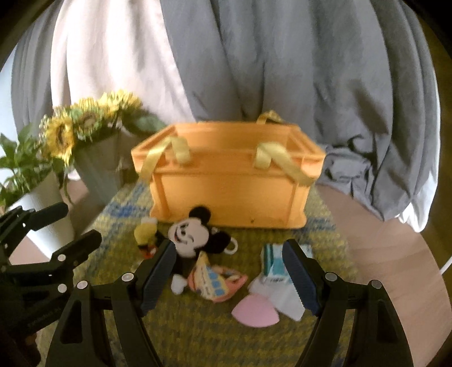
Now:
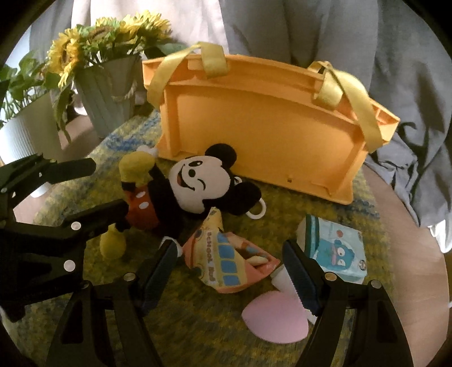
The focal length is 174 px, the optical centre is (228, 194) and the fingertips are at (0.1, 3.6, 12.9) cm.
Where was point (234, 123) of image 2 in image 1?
[204, 191]
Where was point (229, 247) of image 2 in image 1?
[214, 273]
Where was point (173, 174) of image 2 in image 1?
[170, 235]
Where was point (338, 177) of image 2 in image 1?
[287, 211]
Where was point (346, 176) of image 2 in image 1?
[292, 209]
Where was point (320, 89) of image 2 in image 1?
[255, 160]
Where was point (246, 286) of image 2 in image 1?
[231, 295]
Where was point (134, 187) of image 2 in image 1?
[147, 247]
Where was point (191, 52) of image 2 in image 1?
[166, 147]
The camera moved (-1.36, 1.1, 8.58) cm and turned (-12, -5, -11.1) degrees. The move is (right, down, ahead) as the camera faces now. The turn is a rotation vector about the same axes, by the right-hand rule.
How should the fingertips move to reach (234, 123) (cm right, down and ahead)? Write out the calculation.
In image 1: (204, 191)
Lens distortion: too large to triangulate
Depth by eye ≈ 17.6 cm
Right of the camera ≈ 0.6 cm
Down from the camera ≈ -7.5 cm
From the fingertips = (right, down, depth) − fingertips = (0.6, -7.5, 17.6) − (0.1, 3.6, 12.9) = (0.5, -11.1, 4.7) cm
Between the fingers? no
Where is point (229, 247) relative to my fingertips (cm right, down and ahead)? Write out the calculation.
In image 1: (214, 273)
Lens distortion: too large to triangulate
Depth by eye ≈ 10.9 cm
Right of the camera ≈ 0.0 cm
Down from the camera ≈ 3.5 cm
From the fingertips = (right, down, depth) − fingertips = (0.0, 3.5, 10.9) − (0.1, 3.6, 12.9) = (-0.1, -0.1, -2.0) cm
Between the fingers? yes
